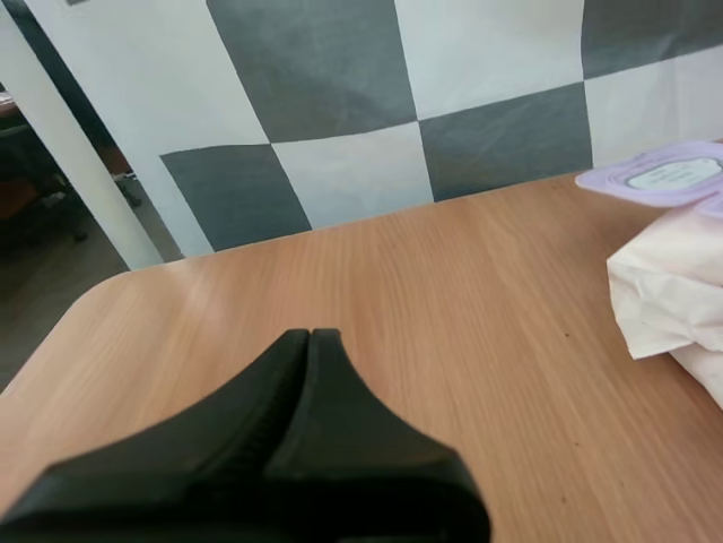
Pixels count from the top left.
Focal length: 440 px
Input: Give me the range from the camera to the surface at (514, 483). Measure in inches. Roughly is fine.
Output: I'd estimate 8 inches.
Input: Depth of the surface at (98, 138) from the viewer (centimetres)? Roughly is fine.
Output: About 46 centimetres from the camera.
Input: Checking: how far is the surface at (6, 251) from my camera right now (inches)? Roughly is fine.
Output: Around 111 inches.
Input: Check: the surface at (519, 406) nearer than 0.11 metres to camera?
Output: no
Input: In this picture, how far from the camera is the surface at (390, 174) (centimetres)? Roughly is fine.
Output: It's 44 centimetres away.
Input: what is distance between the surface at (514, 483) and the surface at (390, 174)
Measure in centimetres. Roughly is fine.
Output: Around 31 centimetres, point to point.
